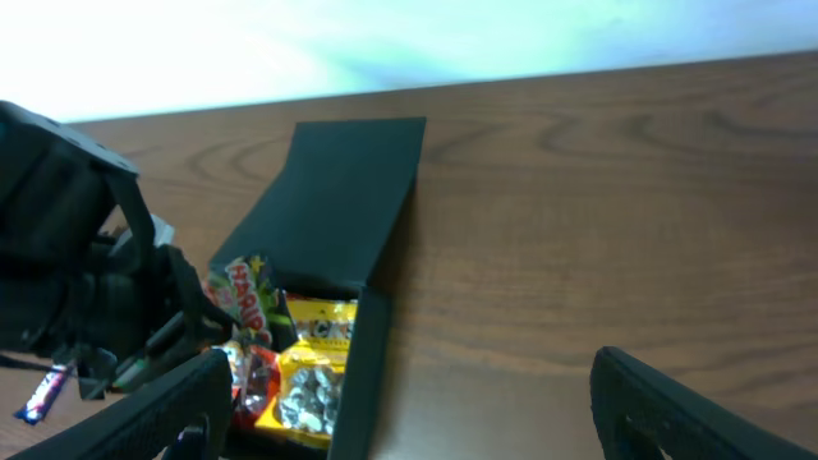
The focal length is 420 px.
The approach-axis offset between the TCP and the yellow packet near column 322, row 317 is 0.287 m.
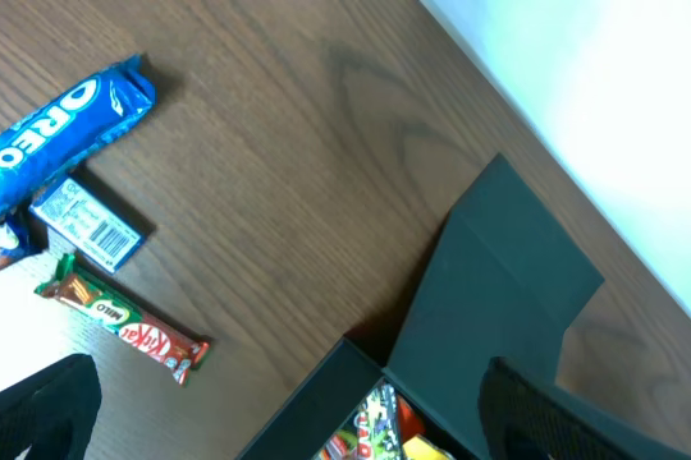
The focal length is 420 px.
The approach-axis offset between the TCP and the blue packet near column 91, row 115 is 0.226 m.
